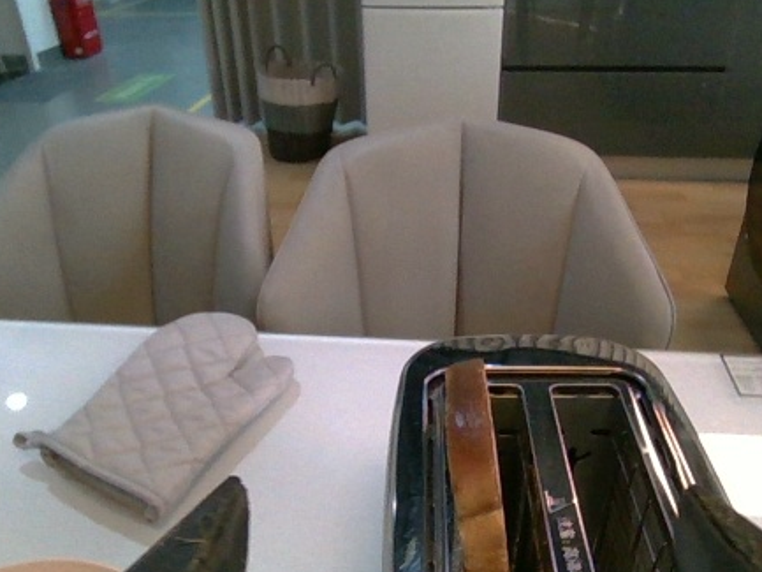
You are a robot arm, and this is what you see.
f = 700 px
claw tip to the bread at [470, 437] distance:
0.237 m.
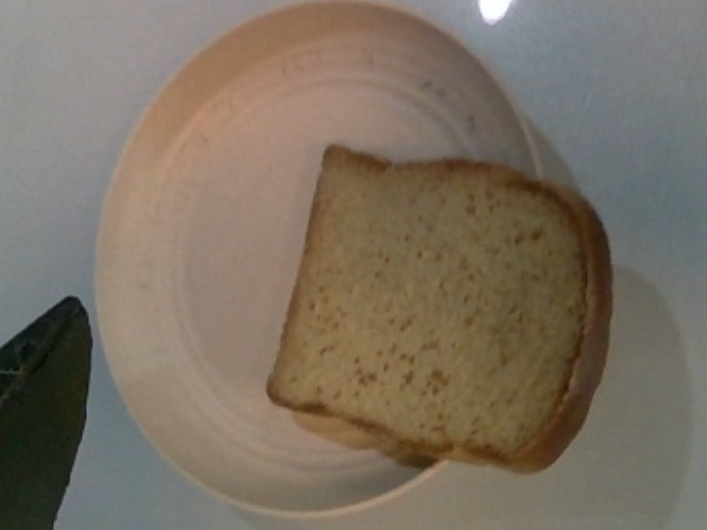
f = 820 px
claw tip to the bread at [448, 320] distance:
0.207 m.
